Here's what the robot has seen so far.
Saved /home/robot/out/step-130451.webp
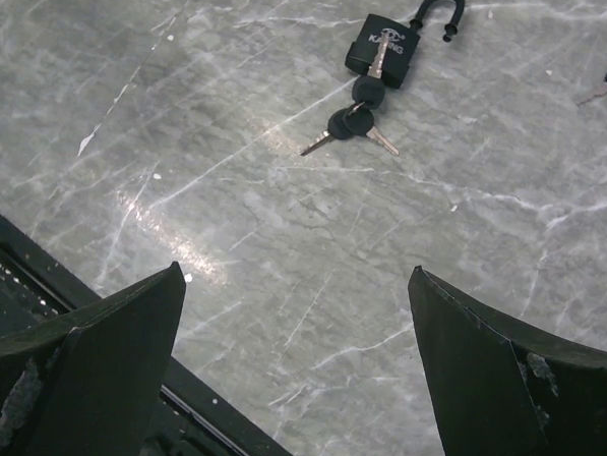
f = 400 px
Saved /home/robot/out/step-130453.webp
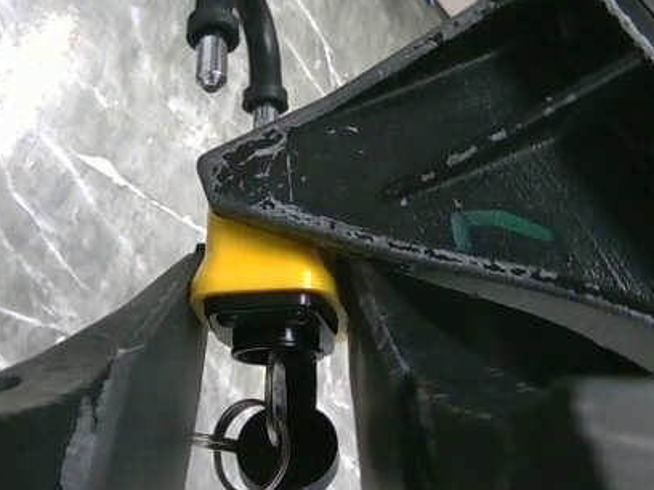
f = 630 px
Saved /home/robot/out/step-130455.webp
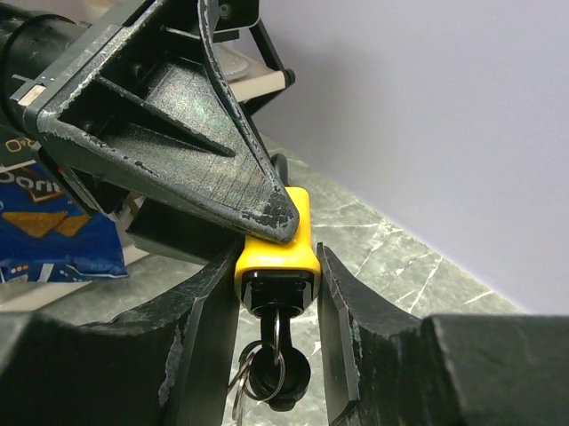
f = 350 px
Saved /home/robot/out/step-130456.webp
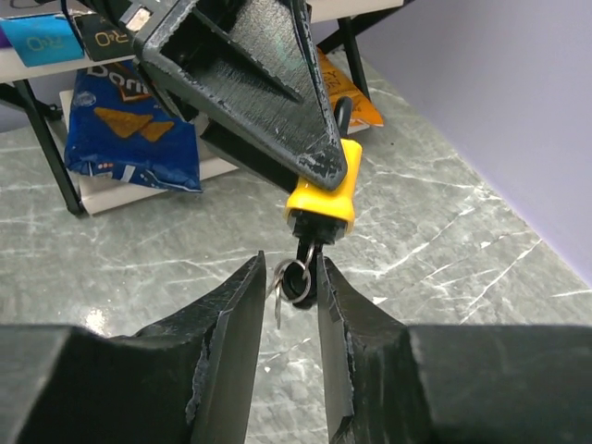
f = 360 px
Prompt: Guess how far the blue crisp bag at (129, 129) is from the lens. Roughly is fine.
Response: 50 centimeters.

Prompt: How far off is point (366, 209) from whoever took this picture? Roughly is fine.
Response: 55 centimeters.

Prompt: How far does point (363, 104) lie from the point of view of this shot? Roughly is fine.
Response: 59 centimeters.

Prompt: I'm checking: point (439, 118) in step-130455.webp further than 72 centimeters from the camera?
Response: No.

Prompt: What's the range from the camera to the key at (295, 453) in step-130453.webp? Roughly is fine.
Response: 13 centimeters.

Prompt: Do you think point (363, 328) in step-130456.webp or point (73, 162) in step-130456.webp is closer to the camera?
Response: Point (363, 328) in step-130456.webp.

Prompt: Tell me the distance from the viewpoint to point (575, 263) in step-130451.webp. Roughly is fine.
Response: 35 centimeters.

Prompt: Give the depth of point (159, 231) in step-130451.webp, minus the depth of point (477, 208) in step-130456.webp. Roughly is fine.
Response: -17 centimeters.

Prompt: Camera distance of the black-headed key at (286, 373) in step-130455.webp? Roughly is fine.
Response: 12 centimeters.

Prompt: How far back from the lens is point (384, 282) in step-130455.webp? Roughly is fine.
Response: 56 centimeters.

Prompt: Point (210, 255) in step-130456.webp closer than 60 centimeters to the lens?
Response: Yes.

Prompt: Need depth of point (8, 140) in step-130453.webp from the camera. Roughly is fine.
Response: 27 centimeters.

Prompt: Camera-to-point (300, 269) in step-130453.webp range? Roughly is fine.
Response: 12 centimeters.

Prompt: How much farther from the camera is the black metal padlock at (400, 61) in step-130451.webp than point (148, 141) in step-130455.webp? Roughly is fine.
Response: 23 centimeters.

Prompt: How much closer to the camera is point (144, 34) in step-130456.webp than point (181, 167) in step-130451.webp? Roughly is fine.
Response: 28 centimeters.

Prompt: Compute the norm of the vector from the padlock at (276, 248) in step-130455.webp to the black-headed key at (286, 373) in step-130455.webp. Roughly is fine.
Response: 4 centimeters.

